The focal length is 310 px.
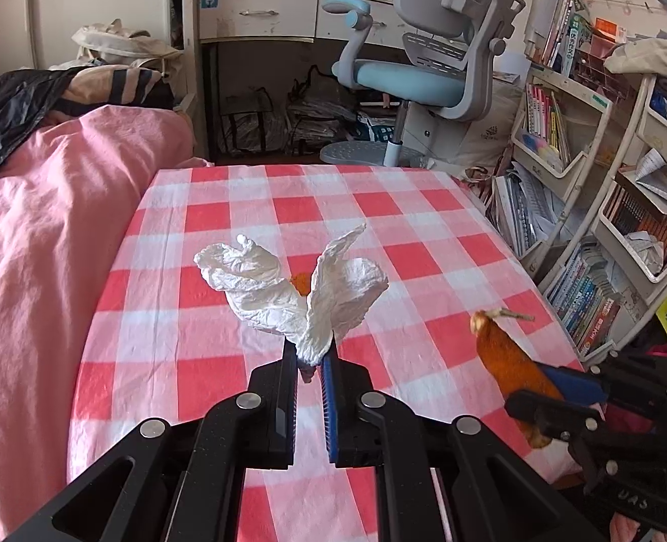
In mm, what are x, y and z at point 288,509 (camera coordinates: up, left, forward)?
(-158, 25, 160)

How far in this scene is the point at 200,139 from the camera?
1.055 metres

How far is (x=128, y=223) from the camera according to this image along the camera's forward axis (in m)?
0.330

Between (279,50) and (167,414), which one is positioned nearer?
(167,414)

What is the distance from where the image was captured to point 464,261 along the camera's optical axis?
36.3cm

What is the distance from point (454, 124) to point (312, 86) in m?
0.807

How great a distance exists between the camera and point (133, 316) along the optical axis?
0.794 ft

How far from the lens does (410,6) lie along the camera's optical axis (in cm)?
50.3

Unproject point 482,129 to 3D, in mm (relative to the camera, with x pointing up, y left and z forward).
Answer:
(451, -498, 859)

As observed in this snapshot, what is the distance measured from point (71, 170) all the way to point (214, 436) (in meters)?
0.453

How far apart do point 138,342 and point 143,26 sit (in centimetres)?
105.6

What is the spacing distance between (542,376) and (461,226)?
1.030ft

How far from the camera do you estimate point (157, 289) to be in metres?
0.269

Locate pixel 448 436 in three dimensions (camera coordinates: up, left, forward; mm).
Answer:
(-44, -32, 72)

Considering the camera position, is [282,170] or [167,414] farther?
[282,170]

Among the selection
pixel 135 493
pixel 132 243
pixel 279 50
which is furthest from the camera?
pixel 279 50

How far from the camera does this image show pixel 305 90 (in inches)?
53.47

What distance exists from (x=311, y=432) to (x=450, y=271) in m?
0.236

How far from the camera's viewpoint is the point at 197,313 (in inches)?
10.24

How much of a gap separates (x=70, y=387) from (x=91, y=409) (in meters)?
0.031

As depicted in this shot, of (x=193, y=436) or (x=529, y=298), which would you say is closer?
(x=193, y=436)

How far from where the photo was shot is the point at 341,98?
144.1cm

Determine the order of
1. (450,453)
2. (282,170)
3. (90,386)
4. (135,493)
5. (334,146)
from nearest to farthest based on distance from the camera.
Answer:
(135,493)
(450,453)
(90,386)
(282,170)
(334,146)
